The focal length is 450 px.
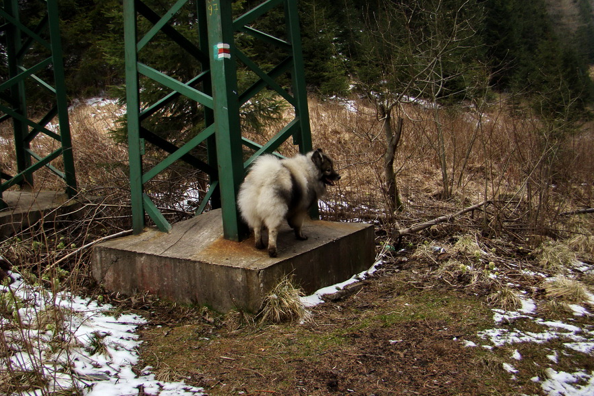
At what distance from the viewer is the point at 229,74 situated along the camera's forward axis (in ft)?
15.8

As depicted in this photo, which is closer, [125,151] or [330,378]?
[330,378]

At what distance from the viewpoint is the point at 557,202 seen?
813cm

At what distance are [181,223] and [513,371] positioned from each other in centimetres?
406

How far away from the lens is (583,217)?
8.59 m

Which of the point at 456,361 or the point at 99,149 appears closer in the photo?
the point at 456,361

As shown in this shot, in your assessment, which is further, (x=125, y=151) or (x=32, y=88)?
(x=32, y=88)

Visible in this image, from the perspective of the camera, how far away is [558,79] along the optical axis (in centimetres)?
1708

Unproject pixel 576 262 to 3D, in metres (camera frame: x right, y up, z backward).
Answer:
(3.96, -0.92, -6.32)

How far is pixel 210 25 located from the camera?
4869 millimetres

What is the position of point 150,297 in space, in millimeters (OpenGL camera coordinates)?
(-1660, -1131, -5060)

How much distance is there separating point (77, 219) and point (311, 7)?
48.6ft

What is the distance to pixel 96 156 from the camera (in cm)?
919

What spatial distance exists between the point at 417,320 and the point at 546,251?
10.4ft

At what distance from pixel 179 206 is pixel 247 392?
5.23 metres

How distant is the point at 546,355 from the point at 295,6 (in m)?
4.96

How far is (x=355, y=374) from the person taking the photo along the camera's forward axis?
335 cm

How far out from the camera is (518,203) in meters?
7.48

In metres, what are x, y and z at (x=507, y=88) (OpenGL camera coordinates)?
(11.70, 6.07, -24.75)

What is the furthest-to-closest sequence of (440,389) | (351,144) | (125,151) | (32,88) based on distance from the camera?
1. (32,88)
2. (351,144)
3. (125,151)
4. (440,389)

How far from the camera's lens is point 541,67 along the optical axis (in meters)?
18.4

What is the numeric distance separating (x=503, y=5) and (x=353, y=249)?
3060 centimetres

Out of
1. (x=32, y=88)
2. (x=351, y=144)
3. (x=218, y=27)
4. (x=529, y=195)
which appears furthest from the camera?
(x=32, y=88)
